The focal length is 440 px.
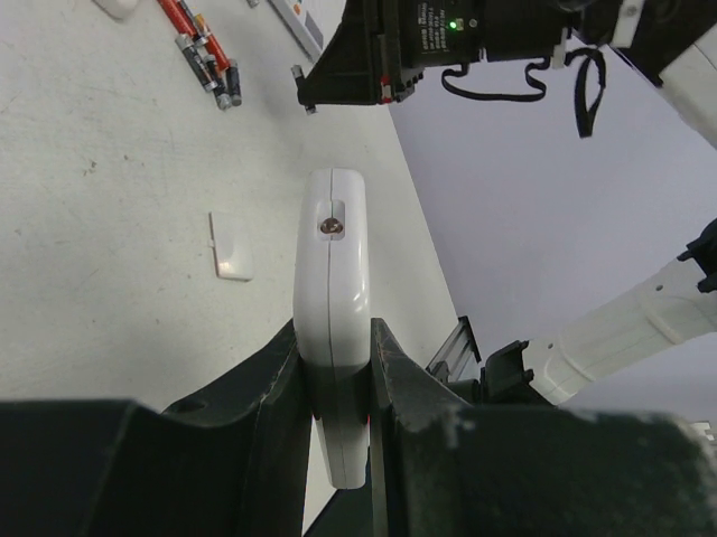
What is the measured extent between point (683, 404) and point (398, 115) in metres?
0.689

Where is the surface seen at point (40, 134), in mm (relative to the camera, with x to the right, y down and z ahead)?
(-158, -70, 218)

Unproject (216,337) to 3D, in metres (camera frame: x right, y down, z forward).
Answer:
(-0.090, 0.041, 0.285)

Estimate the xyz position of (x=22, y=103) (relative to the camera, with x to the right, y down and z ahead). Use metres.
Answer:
(-0.165, -0.084, 0.215)

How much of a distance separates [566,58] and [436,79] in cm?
51.5

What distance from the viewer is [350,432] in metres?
0.122

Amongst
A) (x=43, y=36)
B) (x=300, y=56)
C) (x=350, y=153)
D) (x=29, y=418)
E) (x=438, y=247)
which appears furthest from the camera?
(x=438, y=247)

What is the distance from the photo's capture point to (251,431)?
0.066 metres

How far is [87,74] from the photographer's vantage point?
0.252 metres

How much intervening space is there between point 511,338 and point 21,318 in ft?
2.488

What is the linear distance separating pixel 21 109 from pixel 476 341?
2.504 feet

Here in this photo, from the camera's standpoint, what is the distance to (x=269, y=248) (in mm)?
362

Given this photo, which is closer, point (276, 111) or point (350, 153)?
point (276, 111)

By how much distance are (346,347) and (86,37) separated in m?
0.276

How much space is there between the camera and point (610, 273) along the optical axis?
0.721 metres

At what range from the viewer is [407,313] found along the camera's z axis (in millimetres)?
598

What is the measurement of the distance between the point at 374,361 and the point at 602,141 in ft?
2.441

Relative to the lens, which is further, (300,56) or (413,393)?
(300,56)

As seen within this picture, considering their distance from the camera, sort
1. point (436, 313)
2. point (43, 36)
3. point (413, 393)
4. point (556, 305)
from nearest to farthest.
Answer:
1. point (413, 393)
2. point (43, 36)
3. point (436, 313)
4. point (556, 305)

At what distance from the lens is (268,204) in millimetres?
378

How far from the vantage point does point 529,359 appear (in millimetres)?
490

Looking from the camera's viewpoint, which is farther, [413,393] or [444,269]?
[444,269]

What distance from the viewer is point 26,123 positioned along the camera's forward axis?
0.214 metres
